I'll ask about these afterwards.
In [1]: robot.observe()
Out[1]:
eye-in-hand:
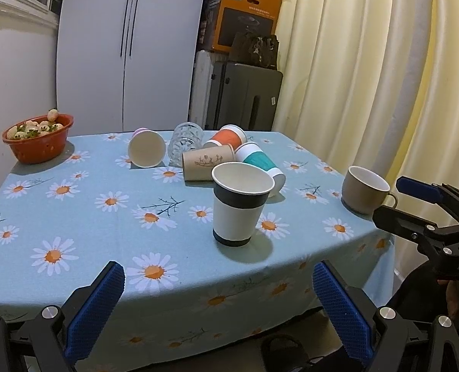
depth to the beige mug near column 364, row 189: 39 centimetres
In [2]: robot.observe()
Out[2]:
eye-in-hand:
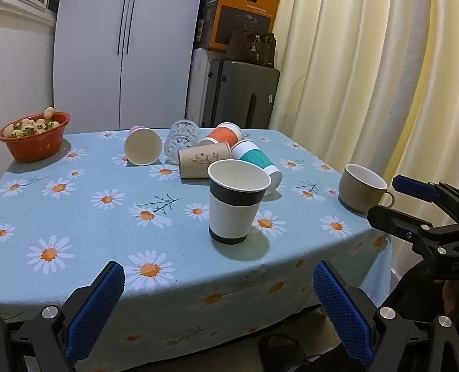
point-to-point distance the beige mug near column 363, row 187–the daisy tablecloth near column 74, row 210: 49 centimetres
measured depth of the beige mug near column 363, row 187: 39 centimetres
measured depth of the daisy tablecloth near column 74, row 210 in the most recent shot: 29 centimetres
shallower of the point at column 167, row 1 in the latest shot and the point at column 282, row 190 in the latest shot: The point at column 282, row 190 in the latest shot
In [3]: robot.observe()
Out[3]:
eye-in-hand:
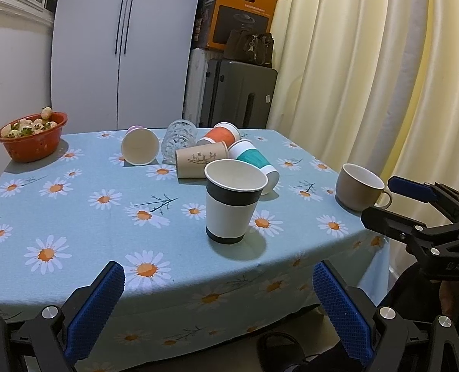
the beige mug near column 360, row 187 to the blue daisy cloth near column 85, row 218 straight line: 46 centimetres
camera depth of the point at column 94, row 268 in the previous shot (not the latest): 22 centimetres
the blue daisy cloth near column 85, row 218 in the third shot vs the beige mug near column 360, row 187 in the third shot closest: The blue daisy cloth
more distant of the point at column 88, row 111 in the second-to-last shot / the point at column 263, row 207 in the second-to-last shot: The point at column 88, row 111 in the second-to-last shot
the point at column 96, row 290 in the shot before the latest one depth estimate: 8 centimetres
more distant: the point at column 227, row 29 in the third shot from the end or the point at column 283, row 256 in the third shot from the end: The point at column 227, row 29 in the third shot from the end
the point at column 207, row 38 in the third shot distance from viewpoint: 130 centimetres
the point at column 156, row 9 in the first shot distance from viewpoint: 123 centimetres
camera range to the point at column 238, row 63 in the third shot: 121 centimetres
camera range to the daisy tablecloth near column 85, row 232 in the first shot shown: 27 centimetres
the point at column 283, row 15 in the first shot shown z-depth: 127 centimetres
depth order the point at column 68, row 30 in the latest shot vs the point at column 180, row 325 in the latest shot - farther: The point at column 68, row 30 in the latest shot
